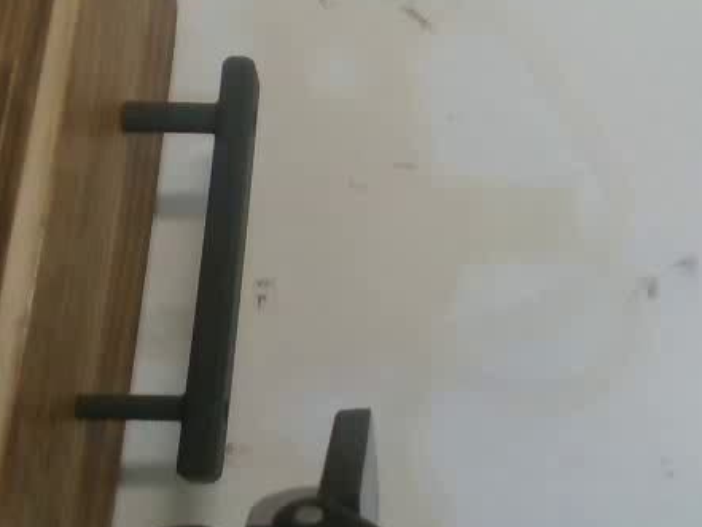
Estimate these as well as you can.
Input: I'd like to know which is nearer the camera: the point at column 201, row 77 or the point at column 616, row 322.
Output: point at column 616, row 322
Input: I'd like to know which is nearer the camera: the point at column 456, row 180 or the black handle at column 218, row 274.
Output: black handle at column 218, row 274
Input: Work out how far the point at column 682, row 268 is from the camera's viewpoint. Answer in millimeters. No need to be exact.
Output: 429
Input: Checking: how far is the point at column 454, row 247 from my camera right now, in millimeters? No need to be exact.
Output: 445
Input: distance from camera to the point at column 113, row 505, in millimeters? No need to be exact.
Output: 415
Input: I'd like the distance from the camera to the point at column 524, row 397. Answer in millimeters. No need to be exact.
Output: 416
